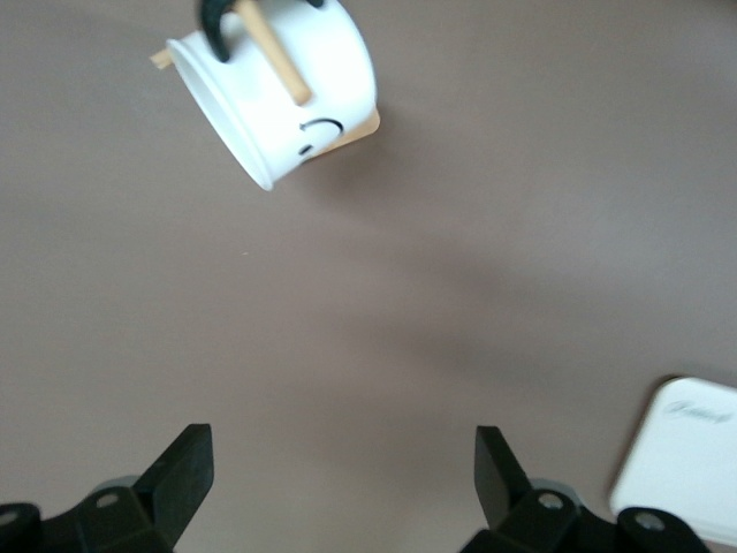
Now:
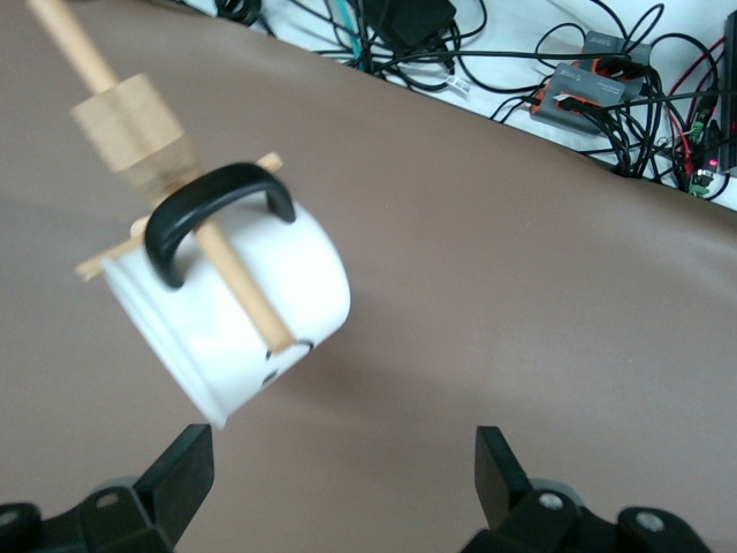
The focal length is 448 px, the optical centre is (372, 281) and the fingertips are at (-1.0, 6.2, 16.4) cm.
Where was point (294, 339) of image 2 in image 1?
[313, 95]
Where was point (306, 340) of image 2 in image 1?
[335, 120]
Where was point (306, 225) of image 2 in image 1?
[335, 11]
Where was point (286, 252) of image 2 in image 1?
[317, 36]
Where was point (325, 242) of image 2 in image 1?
[352, 30]
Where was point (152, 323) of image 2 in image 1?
[212, 90]
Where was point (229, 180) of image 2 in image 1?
out of view
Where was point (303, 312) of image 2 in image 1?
[331, 93]
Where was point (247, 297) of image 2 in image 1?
[276, 60]
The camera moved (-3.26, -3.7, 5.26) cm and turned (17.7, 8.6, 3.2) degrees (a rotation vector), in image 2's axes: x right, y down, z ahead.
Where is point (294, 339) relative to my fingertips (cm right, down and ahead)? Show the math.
In image 1: (313, 95)
Lens distortion: small
Without the rotation = (313, 95) rotated by (-17.7, -8.6, -3.2) degrees = (243, 245)
Parallax in y = 245 − 339 = -94 px
Pixels from centre = 245 − 281 = -36 px
Depth = (focal length × move down − pixels from centre × move ahead) ÷ parallax = (448 × (-3.7) − (-36) × 5.26) ÷ (-94) = (-1657.6 − (-189.36)) ÷ (-94) = -1468.24 ÷ (-94) = 15.6 cm
Right of the camera = (x − centre x) × depth ÷ focal length = (294 − 372) × 15.6 ÷ 448 = -2.7 cm
Down from the camera = (y − centre y) × depth ÷ focal length = (339 − 281) × 15.6 ÷ 448 = 2.0 cm
Offset = (right, down, depth) − fingertips = (-2.7, 2.0, 15.6) − (-1.0, 6.2, 16.4) = (-1.7, -4.2, -0.8) cm
Between the fingers? no
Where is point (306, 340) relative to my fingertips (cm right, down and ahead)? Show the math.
In image 1: (335, 120)
Lens distortion: small
Without the rotation = (335, 120) rotated by (-17.7, -8.6, -3.2) degrees = (265, 267)
Parallax in y = 267 − 340 = -73 px
Pixels from centre = 267 − 281 = -14 px
Depth = (focal length × move down − pixels from centre × move ahead) ÷ parallax = (448 × (-3.7) − (-14) × 5.26) ÷ (-73) = (-1657.6 − (-73.64)) ÷ (-73) = -1583.96 ÷ (-73) = 21.7 cm
Right of the camera = (x − centre x) × depth ÷ focal length = (306 − 372) × 21.7 ÷ 448 = -3.2 cm
Down from the camera = (y − centre y) × depth ÷ focal length = (340 − 281) × 21.7 ÷ 448 = 2.9 cm
Offset = (right, down, depth) − fingertips = (-3.2, 2.9, 21.7) − (-1.0, 6.2, 16.4) = (-2.2, -3.3, 5.3) cm
Between the fingers? no
